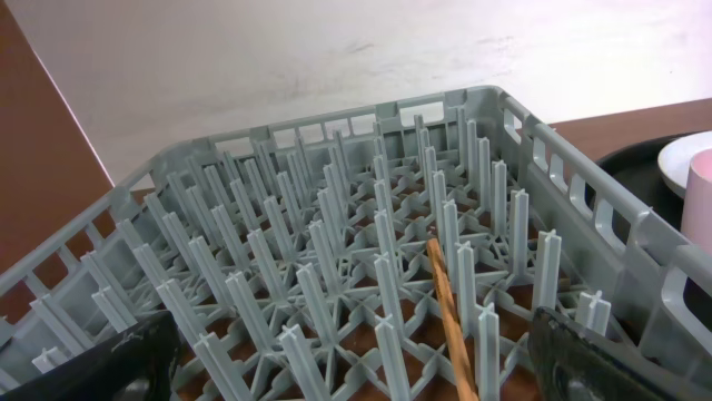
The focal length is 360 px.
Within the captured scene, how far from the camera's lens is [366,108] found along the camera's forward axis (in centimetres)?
50.7

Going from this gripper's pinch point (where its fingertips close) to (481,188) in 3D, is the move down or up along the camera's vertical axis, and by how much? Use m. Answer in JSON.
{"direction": "up", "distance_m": 0.047}

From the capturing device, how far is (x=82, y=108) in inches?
24.39

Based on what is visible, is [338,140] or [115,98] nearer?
[338,140]

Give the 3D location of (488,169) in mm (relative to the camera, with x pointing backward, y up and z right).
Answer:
(-380, 33, 139)

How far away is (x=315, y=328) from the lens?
0.974 feet

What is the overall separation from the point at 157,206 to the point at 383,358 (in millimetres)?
356

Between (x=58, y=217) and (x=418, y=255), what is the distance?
589 millimetres

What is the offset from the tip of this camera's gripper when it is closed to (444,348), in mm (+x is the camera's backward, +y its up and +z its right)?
(-158, -69, 62)

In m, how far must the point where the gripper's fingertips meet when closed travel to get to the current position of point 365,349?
0.203

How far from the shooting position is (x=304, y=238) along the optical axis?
16.80 inches

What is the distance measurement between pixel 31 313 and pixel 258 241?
7.60 inches

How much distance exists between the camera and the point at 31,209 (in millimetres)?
538

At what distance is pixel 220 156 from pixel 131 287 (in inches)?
9.25

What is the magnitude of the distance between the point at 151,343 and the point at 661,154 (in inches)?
19.68

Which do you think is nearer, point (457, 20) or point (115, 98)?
point (457, 20)

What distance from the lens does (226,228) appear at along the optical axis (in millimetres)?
362

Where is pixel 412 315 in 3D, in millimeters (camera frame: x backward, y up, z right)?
(-299, -95, 46)

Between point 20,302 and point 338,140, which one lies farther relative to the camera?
point 338,140

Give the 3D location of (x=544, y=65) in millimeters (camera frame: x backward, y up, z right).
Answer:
(-541, 205, 283)

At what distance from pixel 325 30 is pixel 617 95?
0.463 meters

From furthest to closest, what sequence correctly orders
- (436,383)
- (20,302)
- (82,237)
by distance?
(82,237) > (20,302) > (436,383)

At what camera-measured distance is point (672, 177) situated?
0.359m

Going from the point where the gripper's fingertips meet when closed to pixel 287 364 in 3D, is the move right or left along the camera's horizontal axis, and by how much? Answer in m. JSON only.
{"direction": "left", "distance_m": 0.051}

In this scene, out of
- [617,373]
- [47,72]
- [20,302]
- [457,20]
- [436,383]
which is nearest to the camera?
[617,373]

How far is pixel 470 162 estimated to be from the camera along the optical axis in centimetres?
43.3

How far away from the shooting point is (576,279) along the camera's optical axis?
0.290 meters
